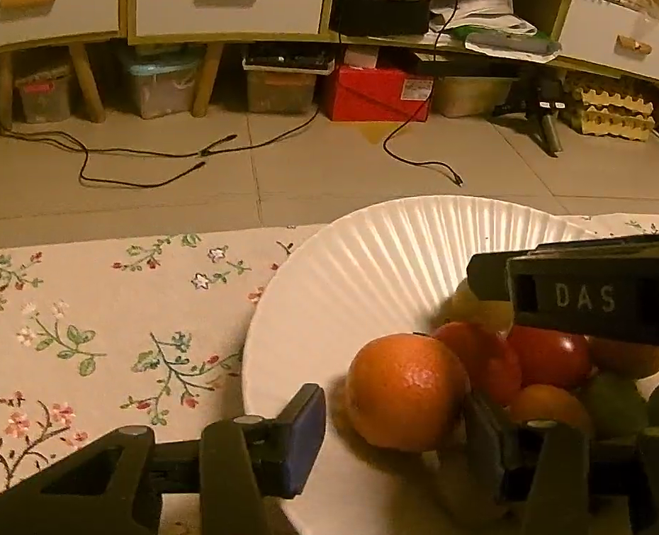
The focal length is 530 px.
Q: Camera-wise, the white fluted paper plate at (355, 261) or the orange at (404, 392), which is closer?
A: orange
Q: Need the closer of pixel (346, 411) and the flowered tablecloth at (22, 331) to the camera.
A: pixel (346, 411)
Q: If I'm looking through this camera, how far away is pixel (533, 172) in centimeters? Just the number.
A: 105
Q: camera to pixel (184, 331) distance pls
(in centimeters) Just the number.
A: 22
Q: How far off is the flowered tablecloth at (22, 331) from pixel (558, 336) in centimeters? Just the number.
A: 23
